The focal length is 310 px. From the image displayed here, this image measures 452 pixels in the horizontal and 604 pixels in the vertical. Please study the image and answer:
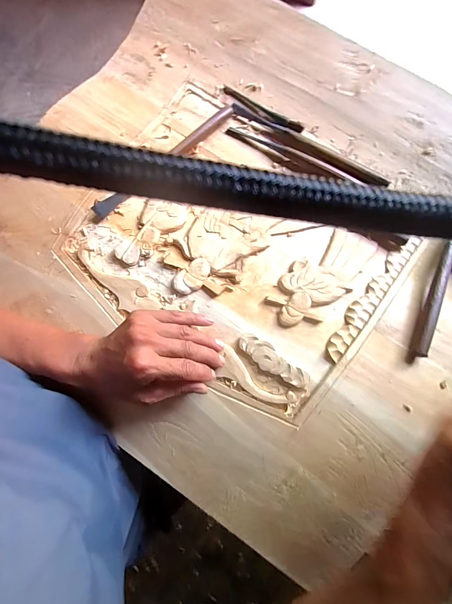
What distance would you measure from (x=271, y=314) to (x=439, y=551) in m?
0.258

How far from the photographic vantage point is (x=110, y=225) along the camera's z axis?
419mm

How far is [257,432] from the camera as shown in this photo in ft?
1.198

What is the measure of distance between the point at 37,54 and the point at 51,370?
54.82 inches

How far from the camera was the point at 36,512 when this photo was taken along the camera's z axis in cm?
23.1

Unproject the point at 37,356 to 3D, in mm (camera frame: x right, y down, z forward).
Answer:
(-211, 61, 345)

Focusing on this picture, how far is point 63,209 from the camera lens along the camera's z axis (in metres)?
0.416

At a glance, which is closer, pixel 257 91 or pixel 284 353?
pixel 284 353

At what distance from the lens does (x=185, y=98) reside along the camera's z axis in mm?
489

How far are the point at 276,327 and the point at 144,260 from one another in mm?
194

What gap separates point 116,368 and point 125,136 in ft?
1.127

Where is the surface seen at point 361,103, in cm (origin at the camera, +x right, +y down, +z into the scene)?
(20.4, -29.7, 46.2)

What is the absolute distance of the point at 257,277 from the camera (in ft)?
1.334

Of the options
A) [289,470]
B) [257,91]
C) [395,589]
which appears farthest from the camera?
[257,91]

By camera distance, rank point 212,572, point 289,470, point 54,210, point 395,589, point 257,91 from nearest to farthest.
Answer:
point 395,589, point 289,470, point 54,210, point 257,91, point 212,572

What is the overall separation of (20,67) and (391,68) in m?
1.327

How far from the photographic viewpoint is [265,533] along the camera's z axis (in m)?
0.364

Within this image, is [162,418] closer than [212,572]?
Yes

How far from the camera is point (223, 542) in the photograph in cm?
81.3

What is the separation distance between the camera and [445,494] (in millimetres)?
234

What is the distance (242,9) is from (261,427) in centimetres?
62.3

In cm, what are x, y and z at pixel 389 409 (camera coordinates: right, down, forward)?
(19.2, 12.7, 36.2)

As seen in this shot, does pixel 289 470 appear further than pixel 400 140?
No
